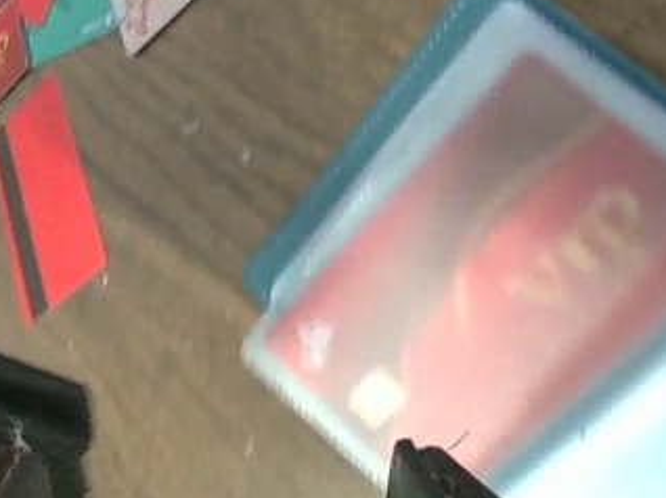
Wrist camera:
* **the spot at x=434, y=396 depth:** 18.1cm
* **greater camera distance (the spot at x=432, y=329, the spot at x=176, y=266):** The spot at x=176, y=266
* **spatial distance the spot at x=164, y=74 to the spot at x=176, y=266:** 6.5cm
